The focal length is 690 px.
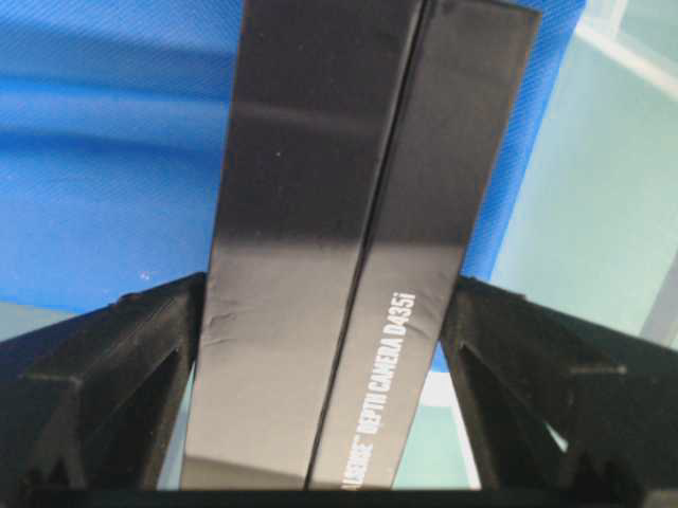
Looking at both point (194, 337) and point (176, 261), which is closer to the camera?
point (194, 337)

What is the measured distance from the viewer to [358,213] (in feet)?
0.44

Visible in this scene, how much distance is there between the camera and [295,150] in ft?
0.42

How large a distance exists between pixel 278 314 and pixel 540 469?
0.06m

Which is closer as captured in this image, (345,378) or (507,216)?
(345,378)

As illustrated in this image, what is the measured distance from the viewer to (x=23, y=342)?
4.14 inches

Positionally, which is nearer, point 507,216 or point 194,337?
point 194,337

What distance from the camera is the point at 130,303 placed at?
4.94 inches

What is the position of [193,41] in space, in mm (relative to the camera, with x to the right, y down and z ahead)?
(-43, -67, 209)

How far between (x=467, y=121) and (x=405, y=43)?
0.059 feet

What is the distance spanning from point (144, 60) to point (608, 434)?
7.08 inches

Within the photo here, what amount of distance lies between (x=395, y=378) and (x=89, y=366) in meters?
0.07

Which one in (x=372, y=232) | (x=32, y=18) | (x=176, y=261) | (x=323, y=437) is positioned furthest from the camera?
(x=176, y=261)

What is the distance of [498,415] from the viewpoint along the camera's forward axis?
0.13 meters

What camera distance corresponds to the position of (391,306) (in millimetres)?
144

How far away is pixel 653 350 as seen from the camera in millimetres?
99

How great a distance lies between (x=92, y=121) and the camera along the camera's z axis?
0.22 meters

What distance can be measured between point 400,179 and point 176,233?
126 millimetres

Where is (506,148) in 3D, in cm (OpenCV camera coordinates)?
(5.2, -3.5, 20.9)

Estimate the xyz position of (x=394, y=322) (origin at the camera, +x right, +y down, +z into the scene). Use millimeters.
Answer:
(13, 13, 146)

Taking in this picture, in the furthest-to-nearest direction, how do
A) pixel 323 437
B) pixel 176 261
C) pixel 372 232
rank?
pixel 176 261, pixel 323 437, pixel 372 232

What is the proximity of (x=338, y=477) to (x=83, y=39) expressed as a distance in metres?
0.15

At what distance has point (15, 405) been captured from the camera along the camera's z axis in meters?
0.08
